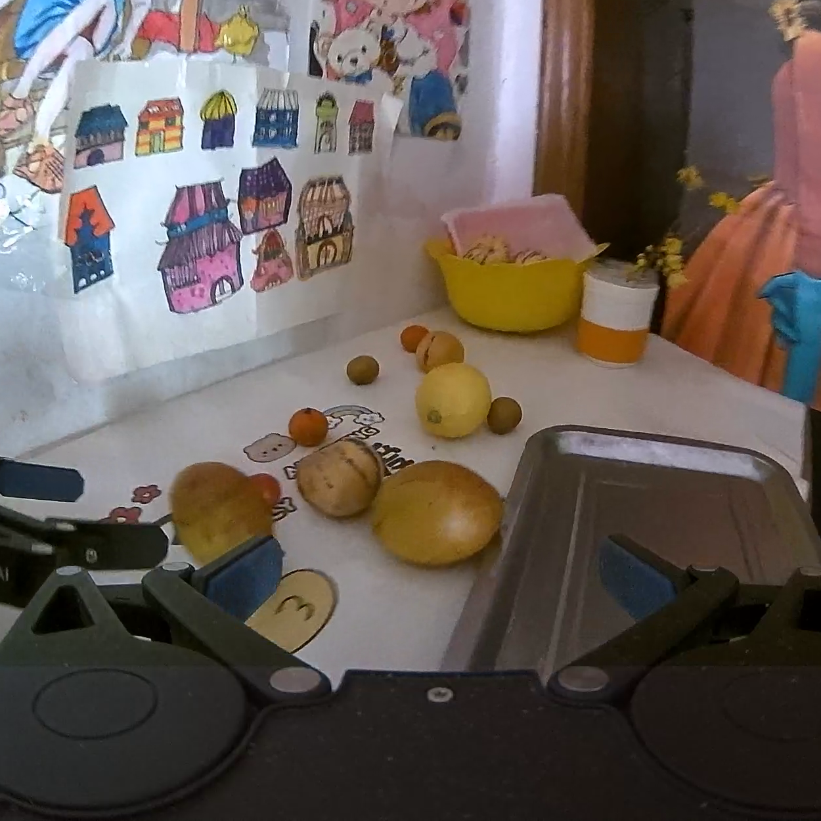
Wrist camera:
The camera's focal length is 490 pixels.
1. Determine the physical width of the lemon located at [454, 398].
approximately 2.1 inches
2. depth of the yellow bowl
approximately 20.5 inches
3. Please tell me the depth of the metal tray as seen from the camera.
approximately 11.7 inches
